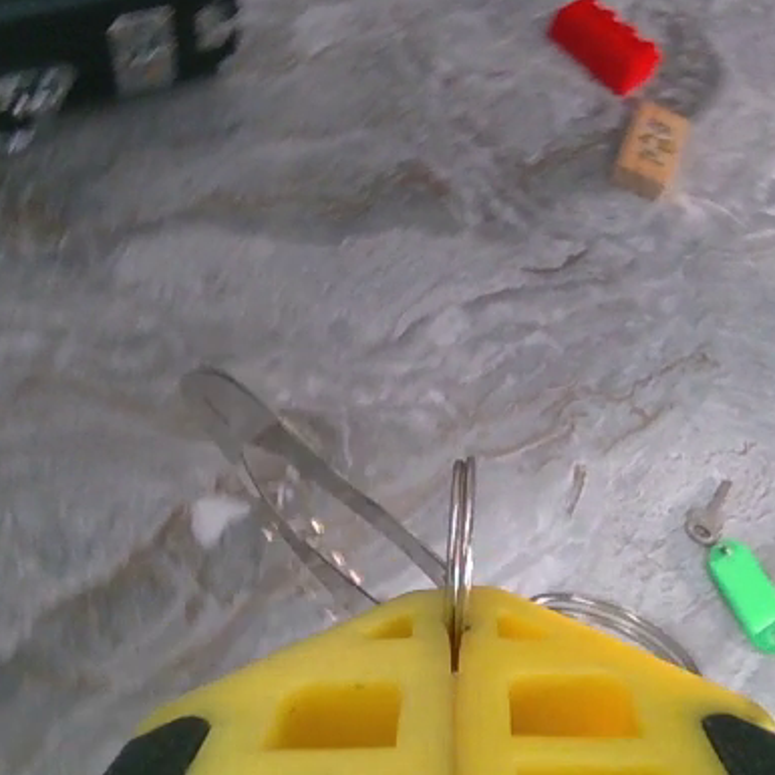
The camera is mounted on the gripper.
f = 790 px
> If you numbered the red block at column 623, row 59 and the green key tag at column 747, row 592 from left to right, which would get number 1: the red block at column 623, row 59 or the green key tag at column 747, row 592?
the red block
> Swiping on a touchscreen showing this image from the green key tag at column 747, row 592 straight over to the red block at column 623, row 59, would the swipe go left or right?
left
